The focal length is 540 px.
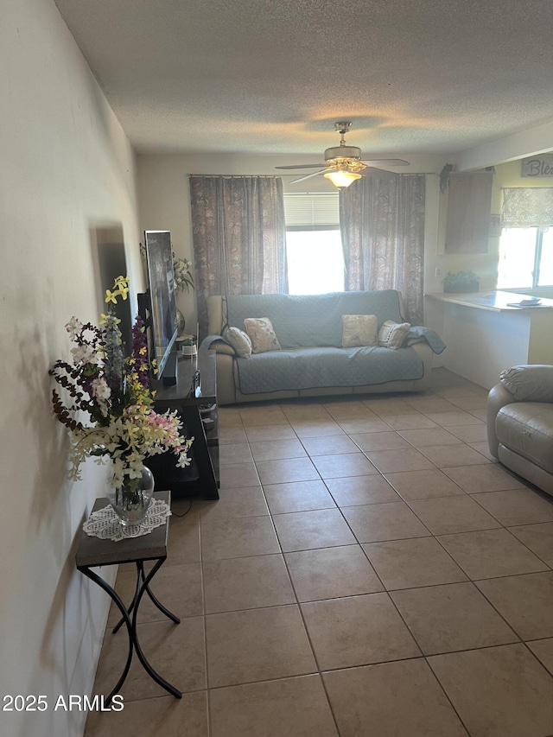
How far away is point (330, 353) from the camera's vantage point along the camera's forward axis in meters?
5.07

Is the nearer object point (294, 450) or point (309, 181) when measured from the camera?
point (294, 450)

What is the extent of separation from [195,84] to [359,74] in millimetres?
864

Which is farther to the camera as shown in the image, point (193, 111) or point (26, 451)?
point (193, 111)

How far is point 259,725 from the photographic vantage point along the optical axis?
1714 millimetres

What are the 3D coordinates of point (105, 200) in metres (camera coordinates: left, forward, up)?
(0.95, 2.99, 0.93)

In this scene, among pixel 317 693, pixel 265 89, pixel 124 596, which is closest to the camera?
pixel 317 693

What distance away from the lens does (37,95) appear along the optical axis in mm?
1651

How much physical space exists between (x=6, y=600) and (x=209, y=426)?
2311mm

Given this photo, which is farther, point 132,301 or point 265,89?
point 132,301

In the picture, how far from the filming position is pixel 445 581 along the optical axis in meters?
2.38

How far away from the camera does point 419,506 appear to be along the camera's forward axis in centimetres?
304

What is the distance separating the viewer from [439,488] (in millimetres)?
3244

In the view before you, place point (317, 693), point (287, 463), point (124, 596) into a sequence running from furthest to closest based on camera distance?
point (287, 463) → point (124, 596) → point (317, 693)

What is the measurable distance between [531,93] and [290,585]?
10.2 ft

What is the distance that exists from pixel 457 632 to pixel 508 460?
154 cm

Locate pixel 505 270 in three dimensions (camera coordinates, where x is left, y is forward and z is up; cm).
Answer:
(-262, 616, 112)

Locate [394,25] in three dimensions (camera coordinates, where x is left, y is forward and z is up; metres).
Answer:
(-0.47, 2.14, 1.36)

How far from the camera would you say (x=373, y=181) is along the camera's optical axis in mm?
5684

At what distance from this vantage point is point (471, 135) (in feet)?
15.1

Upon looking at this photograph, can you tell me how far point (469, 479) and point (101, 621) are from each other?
227 cm

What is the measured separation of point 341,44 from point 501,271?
447 centimetres

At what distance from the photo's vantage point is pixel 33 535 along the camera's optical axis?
1.36 meters
